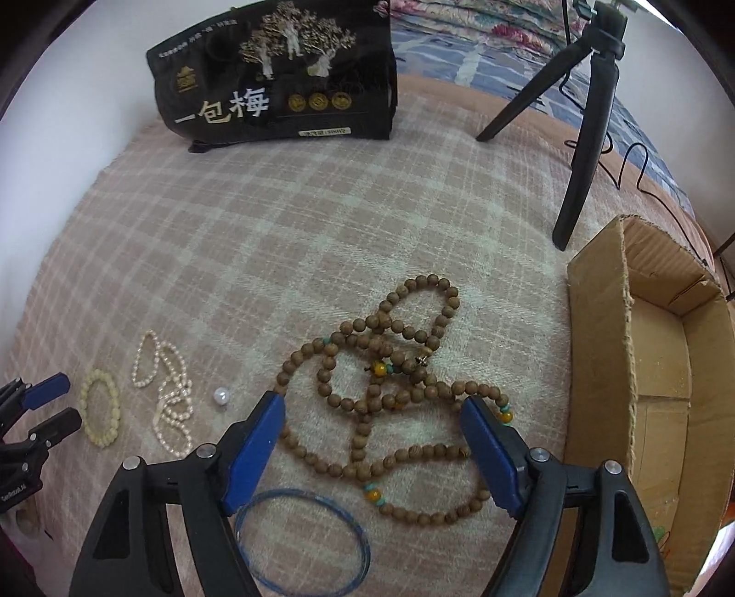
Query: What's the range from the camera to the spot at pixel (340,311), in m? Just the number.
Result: 0.150
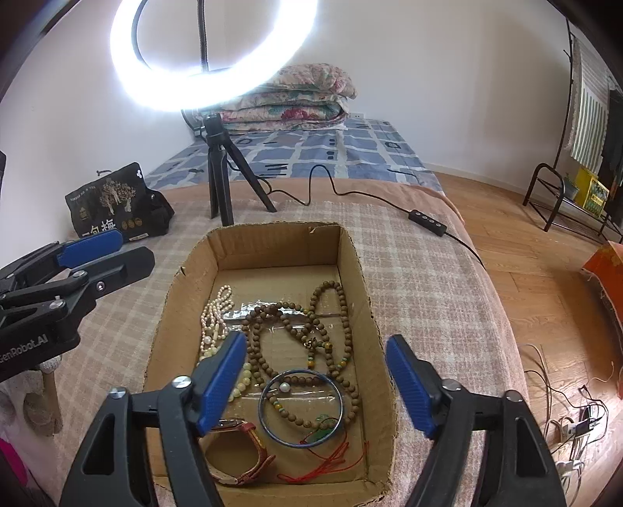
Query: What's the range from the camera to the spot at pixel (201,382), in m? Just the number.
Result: 0.072
